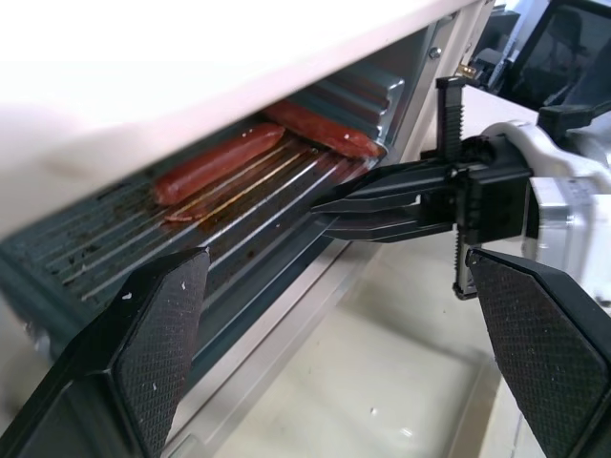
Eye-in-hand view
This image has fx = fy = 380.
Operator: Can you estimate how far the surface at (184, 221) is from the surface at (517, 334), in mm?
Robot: 170
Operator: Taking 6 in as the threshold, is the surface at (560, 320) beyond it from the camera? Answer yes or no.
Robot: No
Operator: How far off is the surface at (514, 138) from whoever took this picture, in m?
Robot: 0.182
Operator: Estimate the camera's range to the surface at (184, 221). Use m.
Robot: 0.206
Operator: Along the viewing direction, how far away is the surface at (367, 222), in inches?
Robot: 8.3
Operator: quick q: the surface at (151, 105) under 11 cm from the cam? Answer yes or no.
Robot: Yes
